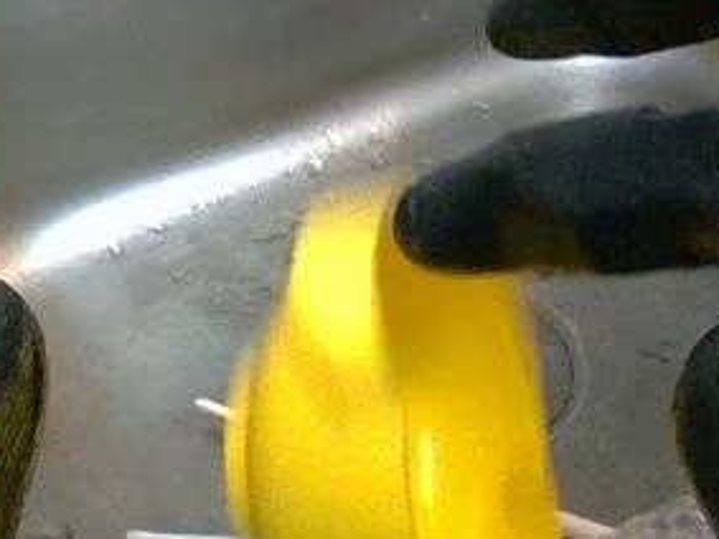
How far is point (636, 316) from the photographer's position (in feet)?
1.279

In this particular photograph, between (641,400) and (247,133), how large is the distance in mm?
198

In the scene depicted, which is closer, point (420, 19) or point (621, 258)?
point (621, 258)

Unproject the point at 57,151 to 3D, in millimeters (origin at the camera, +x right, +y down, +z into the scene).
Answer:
(-122, -48, 408)

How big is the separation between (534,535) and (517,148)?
3.77 inches

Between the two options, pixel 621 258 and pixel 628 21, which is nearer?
pixel 621 258

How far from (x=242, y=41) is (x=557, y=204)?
28.0 centimetres

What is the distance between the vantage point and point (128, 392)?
15.08 inches

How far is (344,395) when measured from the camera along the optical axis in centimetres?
19.8

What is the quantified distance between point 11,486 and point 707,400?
0.215 feet

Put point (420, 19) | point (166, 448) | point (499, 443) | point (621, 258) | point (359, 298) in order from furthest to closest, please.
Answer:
1. point (420, 19)
2. point (166, 448)
3. point (499, 443)
4. point (359, 298)
5. point (621, 258)

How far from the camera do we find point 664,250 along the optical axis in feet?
0.518

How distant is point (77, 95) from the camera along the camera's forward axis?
401 millimetres

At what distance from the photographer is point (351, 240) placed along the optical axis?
0.648 feet

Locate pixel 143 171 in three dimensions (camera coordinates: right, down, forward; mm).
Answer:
(-92, -41, 433)

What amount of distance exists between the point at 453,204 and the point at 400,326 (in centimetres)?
3.1

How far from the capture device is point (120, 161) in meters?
0.427

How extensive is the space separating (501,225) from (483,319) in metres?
0.048

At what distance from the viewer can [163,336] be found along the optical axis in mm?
401

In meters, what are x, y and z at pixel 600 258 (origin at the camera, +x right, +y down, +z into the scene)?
(0.038, -0.002, 0.164)

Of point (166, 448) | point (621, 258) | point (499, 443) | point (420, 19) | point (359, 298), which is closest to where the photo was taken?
point (621, 258)

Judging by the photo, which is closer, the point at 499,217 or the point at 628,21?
the point at 499,217

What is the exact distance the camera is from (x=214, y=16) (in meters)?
0.408
